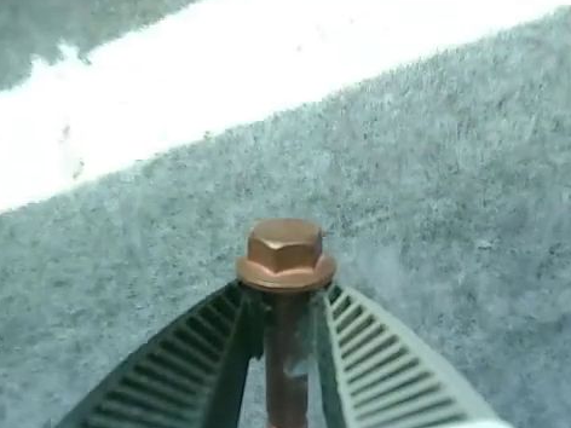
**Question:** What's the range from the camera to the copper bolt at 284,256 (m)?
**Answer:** 0.112 meters

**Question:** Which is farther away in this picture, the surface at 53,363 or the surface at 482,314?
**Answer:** The surface at 53,363

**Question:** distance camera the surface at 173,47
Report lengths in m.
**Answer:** 0.257 meters

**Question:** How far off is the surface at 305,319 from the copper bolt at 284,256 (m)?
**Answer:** 0.015 meters

